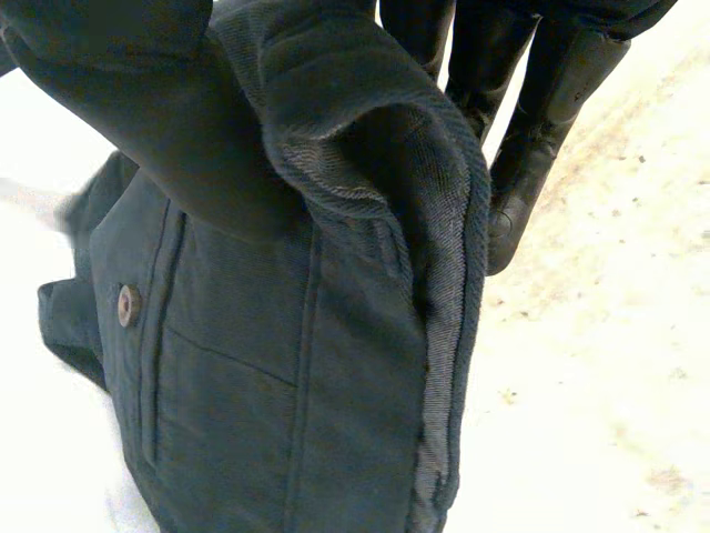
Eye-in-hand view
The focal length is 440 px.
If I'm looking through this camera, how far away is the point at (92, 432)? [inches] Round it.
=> 15
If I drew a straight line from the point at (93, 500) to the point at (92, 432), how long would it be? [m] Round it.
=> 0.06
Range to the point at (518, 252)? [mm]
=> 661
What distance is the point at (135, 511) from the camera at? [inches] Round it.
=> 14
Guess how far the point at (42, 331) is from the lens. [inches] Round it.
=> 16
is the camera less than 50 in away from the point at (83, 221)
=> Yes
